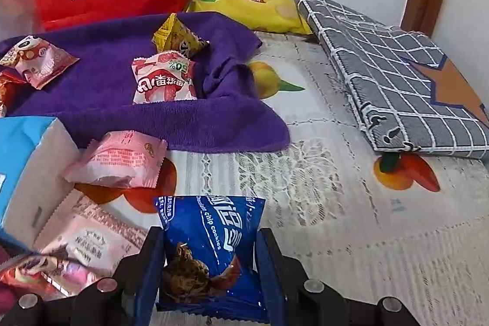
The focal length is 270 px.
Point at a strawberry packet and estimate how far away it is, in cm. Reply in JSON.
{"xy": [164, 80], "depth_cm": 22.6}
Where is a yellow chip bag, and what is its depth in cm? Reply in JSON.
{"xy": [247, 5], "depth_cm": 33.7}
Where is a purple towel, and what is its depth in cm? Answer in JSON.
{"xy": [100, 80], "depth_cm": 27.6}
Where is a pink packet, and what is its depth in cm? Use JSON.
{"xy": [118, 160], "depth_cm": 17.9}
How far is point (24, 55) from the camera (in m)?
0.249
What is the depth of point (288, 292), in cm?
7.2
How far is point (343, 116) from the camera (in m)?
0.238
